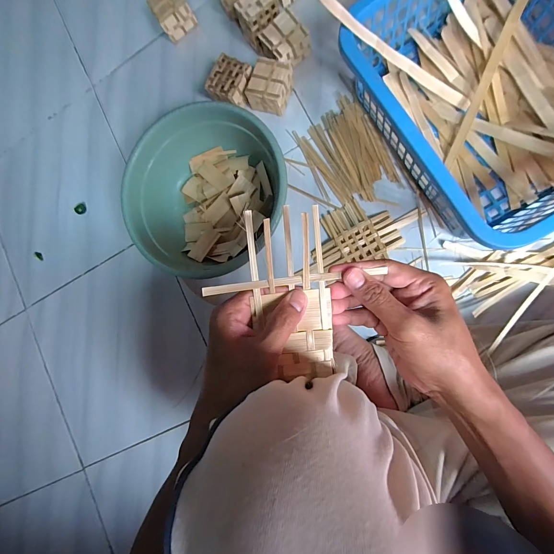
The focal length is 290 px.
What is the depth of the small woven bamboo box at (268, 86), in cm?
54.5
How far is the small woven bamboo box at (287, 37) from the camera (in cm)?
54.3
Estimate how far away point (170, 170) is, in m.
0.481
